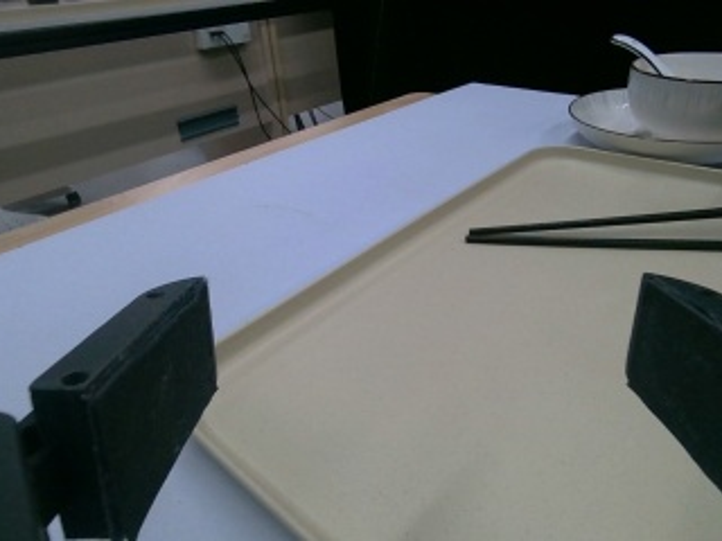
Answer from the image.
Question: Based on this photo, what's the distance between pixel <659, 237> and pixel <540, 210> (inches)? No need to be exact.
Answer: 3

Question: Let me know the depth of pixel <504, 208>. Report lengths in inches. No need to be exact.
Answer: 14

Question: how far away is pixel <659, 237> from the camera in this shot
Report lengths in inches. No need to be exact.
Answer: 12

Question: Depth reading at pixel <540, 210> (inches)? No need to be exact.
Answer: 14

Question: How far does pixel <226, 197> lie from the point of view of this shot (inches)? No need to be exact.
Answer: 16

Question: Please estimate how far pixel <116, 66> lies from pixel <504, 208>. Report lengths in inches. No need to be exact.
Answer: 49

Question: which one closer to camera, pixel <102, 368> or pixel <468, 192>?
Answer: pixel <102, 368>

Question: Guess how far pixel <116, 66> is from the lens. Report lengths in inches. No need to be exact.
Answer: 49

